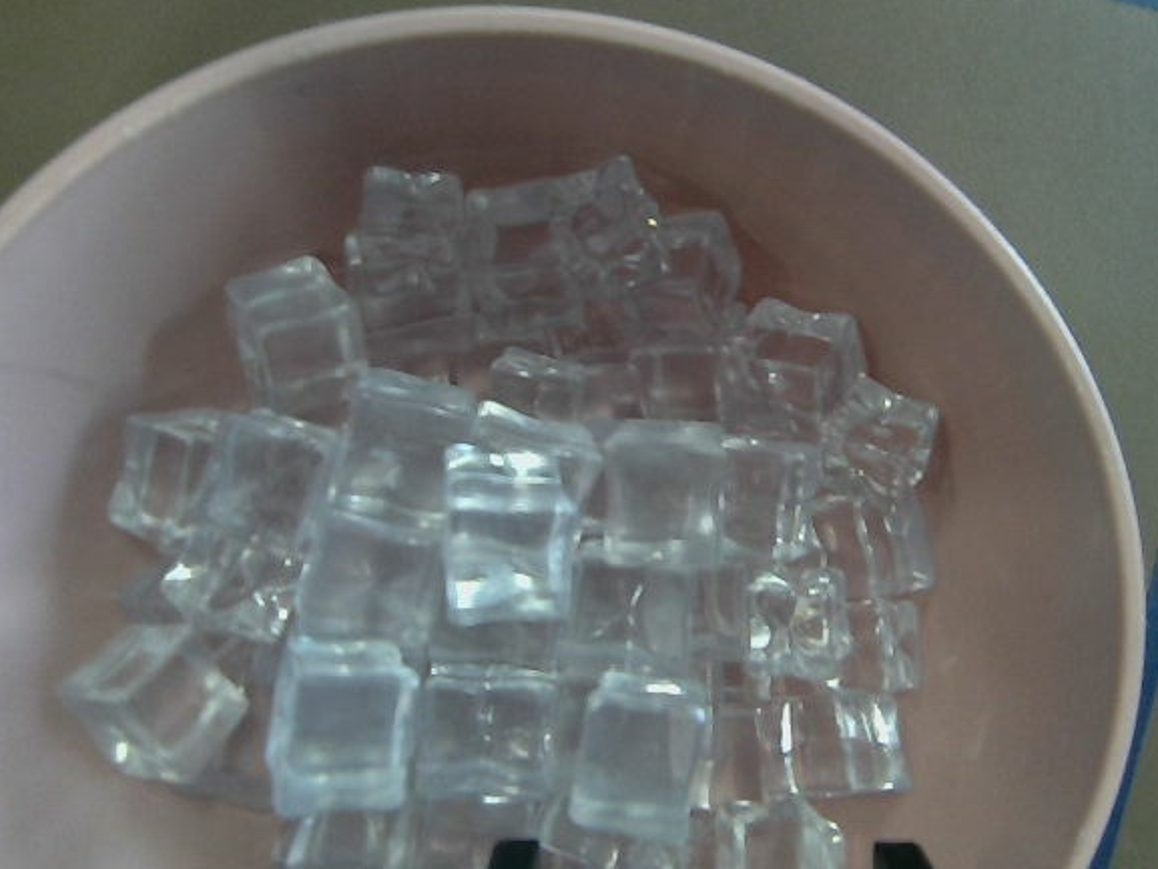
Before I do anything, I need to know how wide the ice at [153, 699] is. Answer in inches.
That'd be about 1.1in.
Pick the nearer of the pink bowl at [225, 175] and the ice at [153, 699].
The pink bowl is closer.
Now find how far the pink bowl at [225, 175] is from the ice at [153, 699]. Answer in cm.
Estimated: 10.3cm.
